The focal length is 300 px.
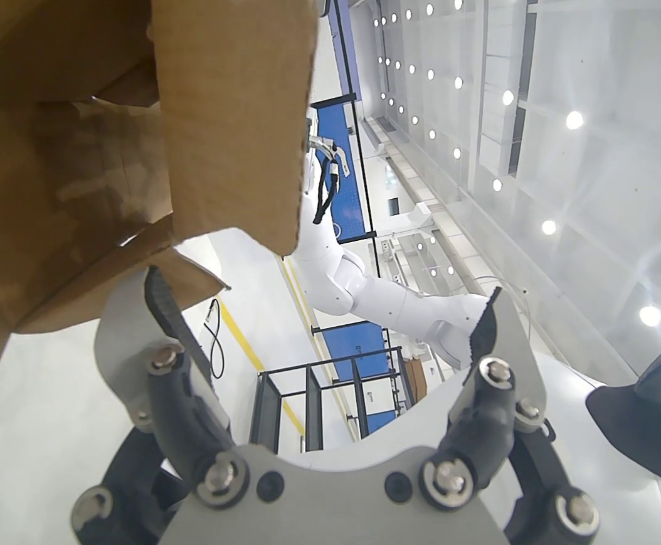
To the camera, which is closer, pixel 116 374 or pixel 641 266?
pixel 116 374

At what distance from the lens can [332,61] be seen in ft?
8.153

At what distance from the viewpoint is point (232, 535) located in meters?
0.048

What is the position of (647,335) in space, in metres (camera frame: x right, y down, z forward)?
(3.372, 0.665, 2.892)

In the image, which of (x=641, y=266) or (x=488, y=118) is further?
(x=488, y=118)

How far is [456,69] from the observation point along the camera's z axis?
4.934m

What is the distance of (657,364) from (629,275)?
386.8 cm

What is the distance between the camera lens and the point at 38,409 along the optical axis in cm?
25.4

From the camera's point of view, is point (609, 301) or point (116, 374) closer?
point (116, 374)

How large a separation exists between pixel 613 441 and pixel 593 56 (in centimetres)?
422.0

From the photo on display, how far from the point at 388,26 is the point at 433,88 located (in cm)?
166.0

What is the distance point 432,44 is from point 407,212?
309.3 centimetres

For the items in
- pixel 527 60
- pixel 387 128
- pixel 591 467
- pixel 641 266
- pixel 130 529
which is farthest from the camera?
pixel 387 128

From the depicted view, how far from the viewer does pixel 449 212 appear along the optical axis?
6.007 m

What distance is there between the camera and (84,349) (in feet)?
1.038

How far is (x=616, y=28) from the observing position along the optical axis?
2.497 metres

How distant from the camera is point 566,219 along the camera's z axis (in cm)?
360.4

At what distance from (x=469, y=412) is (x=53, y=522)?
0.373 m

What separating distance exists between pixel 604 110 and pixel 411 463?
170.41 inches

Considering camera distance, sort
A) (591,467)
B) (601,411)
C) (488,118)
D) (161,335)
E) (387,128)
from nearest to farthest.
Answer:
1. (161,335)
2. (591,467)
3. (601,411)
4. (488,118)
5. (387,128)

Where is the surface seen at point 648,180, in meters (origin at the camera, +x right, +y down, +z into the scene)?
(3.050, -0.884, 2.610)

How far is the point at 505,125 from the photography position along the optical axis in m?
4.215

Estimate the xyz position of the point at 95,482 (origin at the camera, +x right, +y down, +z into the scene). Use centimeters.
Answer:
(-24.2, 21.5, 29.1)
